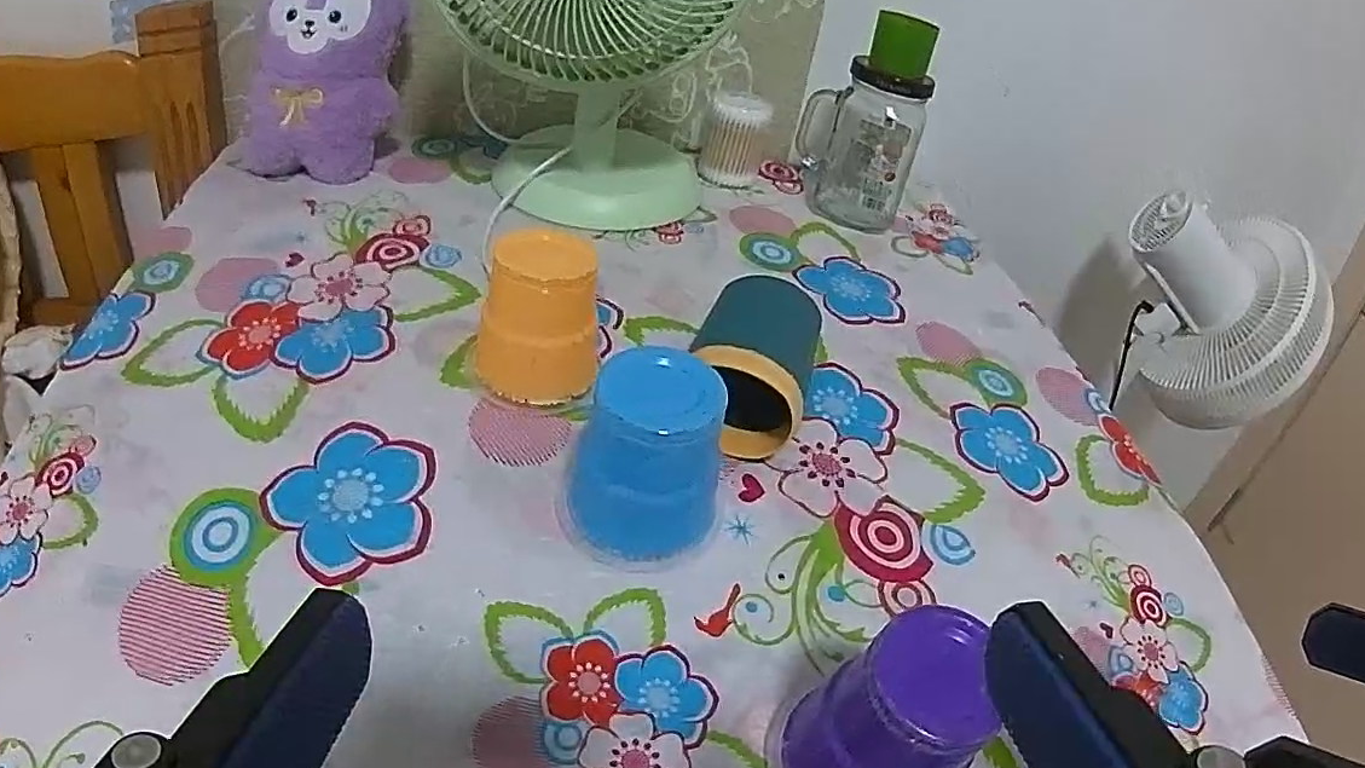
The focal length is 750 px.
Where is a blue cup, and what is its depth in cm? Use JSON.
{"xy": [647, 457], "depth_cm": 28.6}
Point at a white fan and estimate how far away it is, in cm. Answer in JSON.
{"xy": [1244, 327], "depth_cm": 66.0}
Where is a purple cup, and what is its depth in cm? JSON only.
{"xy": [868, 752], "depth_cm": 21.1}
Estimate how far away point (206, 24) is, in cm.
50.6
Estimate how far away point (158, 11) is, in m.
0.47
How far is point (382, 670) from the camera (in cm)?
26.2
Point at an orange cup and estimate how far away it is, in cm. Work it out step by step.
Location: (539, 310)
Opposite edges: (534, 227), (534, 404)
Span in pixels = 404 - 227 = 177 px
Physical span: about 9.1 cm
Depth = focal length * physical span / span in pixels = 750 * 9.1 / 177 = 38.6 cm
